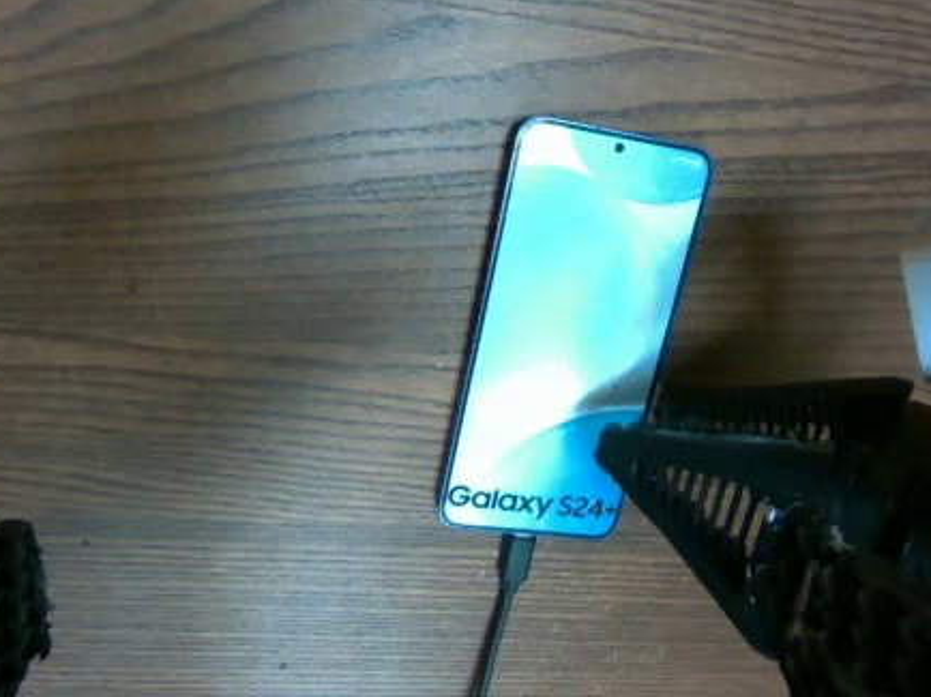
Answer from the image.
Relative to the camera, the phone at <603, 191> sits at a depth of 24.7 centimetres.
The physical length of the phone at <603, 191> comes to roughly 15.7 centimetres.
